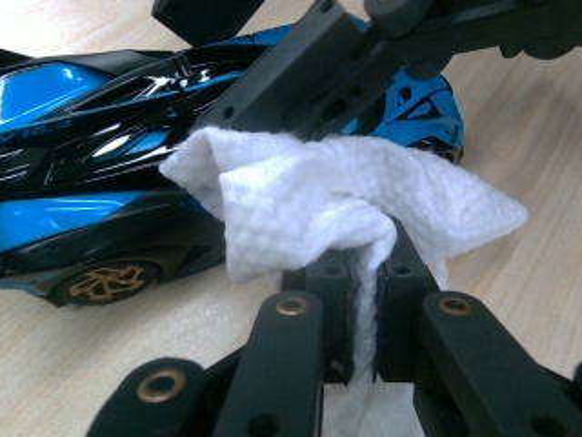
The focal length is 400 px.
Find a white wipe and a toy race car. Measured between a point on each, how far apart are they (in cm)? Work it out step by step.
White wipe: at (302, 197), depth: about 7.1 cm
Toy race car: at (62, 223), depth: about 8.2 cm
Gap in the image plane: about 5.0 cm
Depth gap = 8.2 - 7.1 = 1.1 cm
Total distance = sqrt(gap in the image plane^2 + depth gap^2) = sqrt(5.0^2 + 1.1^2) = 5.1 cm
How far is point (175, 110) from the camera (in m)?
0.10
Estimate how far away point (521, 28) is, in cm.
6.2
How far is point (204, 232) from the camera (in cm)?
9.7
